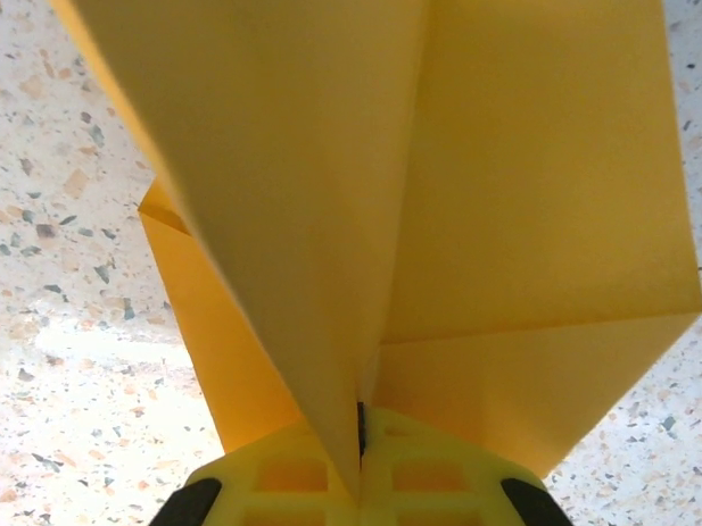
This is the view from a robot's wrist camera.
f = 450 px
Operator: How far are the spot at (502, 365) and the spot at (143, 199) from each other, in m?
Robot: Estimated: 0.081 meters.
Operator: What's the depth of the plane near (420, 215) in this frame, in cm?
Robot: Close to 8.7 centimeters.
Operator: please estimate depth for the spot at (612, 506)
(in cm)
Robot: It's 12.0 centimeters away.
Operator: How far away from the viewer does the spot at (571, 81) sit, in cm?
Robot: Close to 8.1 centimeters.
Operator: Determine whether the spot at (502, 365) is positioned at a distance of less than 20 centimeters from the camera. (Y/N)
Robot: Y
